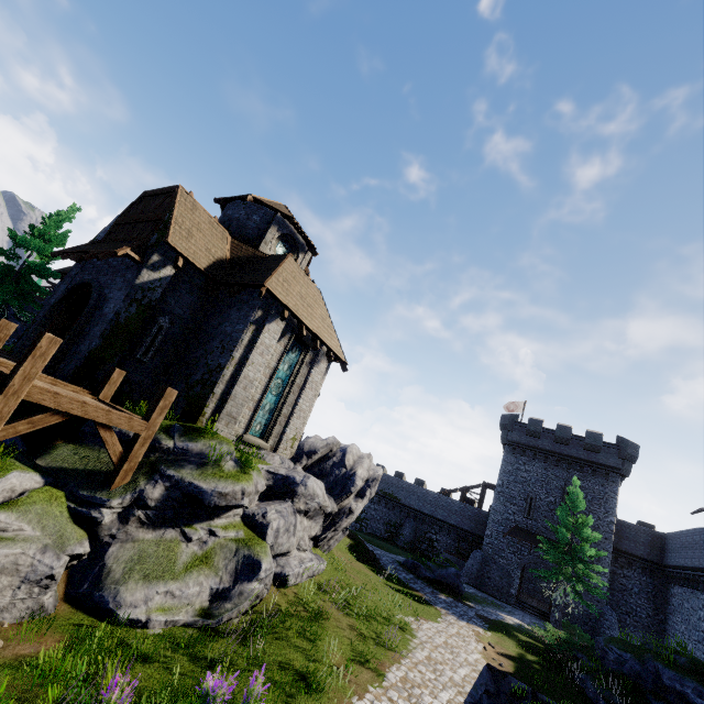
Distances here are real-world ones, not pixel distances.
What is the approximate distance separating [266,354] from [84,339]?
20.5ft

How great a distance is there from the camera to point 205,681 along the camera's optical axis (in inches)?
251

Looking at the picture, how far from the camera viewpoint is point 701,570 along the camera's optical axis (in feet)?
73.9

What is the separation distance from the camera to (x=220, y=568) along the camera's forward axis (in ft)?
31.6

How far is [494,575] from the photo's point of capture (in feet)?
107

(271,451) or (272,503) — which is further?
(271,451)

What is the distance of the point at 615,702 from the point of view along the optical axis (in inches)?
568

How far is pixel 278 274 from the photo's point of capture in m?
15.0

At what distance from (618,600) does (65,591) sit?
40834 mm

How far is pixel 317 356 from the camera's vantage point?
1725 centimetres

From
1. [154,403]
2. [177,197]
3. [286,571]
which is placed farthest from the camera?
[177,197]

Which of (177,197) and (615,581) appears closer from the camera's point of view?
(177,197)

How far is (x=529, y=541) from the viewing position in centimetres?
3234

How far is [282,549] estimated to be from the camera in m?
11.8

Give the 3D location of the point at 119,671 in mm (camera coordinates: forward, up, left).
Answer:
(6188, -5617, 4090)

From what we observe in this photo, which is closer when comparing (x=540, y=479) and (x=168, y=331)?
(x=168, y=331)

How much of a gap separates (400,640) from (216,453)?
32.5 ft

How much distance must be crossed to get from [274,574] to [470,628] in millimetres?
13195

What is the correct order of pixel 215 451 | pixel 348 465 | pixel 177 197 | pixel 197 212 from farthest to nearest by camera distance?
pixel 348 465
pixel 197 212
pixel 177 197
pixel 215 451

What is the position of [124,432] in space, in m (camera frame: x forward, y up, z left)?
(10.09, -2.32, 6.51)

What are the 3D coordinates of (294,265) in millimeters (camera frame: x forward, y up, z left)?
(17188, 4216, 2820)

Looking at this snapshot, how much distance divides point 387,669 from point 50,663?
28.8ft

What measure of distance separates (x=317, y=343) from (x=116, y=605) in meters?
11.1
